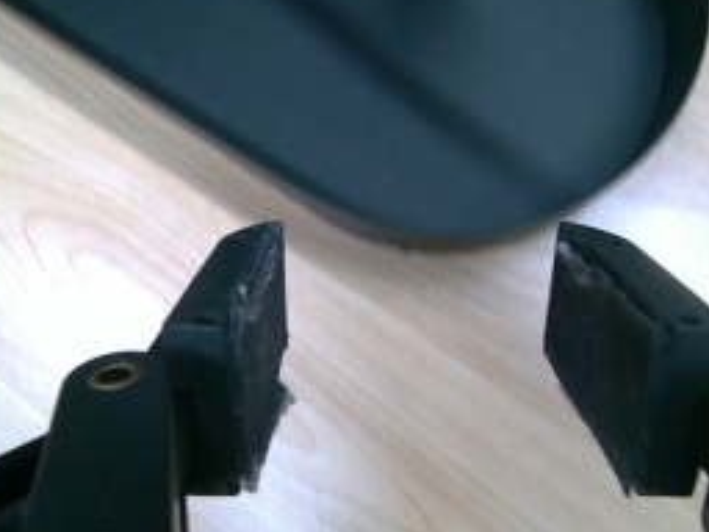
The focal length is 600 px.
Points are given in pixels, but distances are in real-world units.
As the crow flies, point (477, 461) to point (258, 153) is 4.8 in.
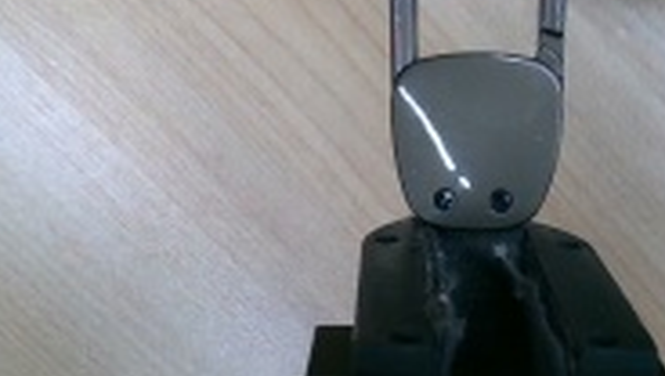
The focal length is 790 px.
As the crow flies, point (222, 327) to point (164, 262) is 0.8 in.
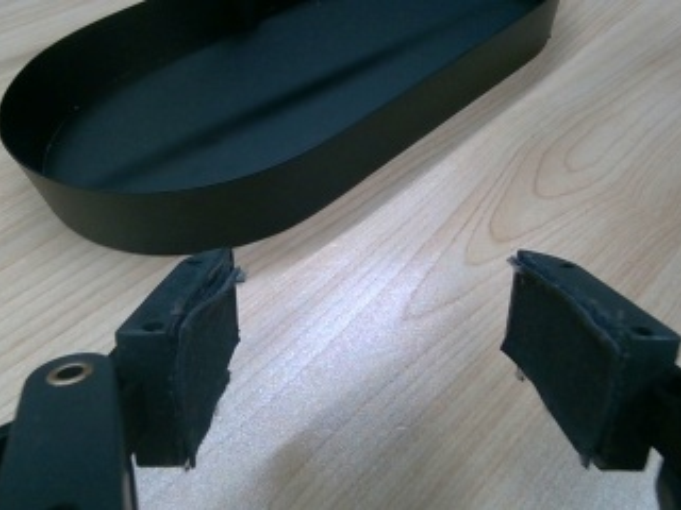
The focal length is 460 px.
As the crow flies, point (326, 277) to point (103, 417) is 4.0 in.
